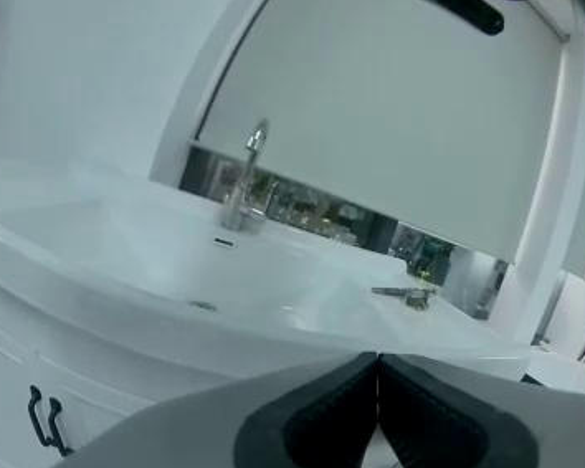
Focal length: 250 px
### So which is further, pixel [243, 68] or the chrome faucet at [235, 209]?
pixel [243, 68]

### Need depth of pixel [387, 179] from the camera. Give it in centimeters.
84.1

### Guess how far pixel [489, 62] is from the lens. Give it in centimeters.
75.0

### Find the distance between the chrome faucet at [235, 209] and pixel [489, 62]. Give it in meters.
1.232

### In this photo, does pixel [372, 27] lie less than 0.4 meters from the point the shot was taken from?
Nope.

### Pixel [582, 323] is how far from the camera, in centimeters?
96.5

